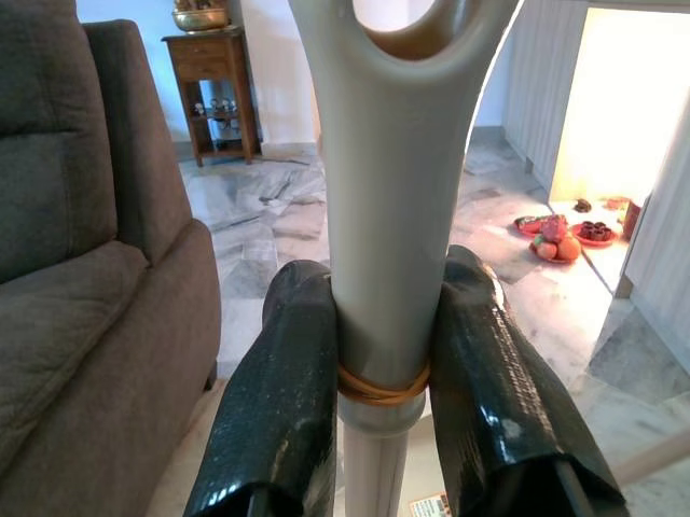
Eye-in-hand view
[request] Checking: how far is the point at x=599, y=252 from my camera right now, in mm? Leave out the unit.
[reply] 1499
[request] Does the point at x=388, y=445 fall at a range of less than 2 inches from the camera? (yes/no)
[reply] No
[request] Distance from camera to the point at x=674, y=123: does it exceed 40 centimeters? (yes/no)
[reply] Yes
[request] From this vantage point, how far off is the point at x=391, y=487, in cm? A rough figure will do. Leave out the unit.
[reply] 13
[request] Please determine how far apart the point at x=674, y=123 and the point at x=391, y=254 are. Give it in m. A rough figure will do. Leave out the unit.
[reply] 1.31
